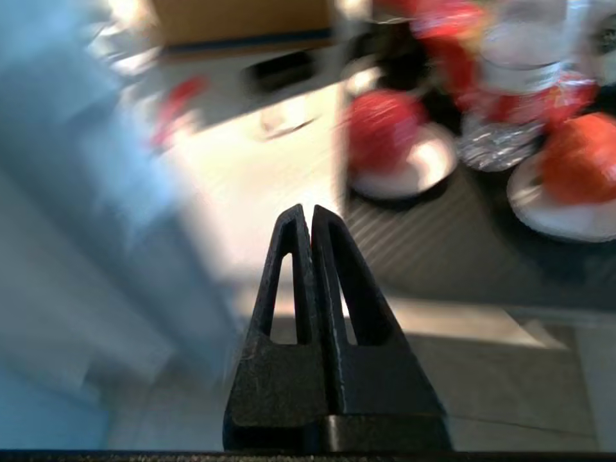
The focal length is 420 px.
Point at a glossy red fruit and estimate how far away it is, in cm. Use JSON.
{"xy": [385, 113], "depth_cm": 39.4}
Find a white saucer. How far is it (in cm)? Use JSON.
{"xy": [430, 164], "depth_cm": 44.0}
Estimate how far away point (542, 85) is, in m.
0.336
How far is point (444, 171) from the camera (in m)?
0.433
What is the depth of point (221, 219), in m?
0.462
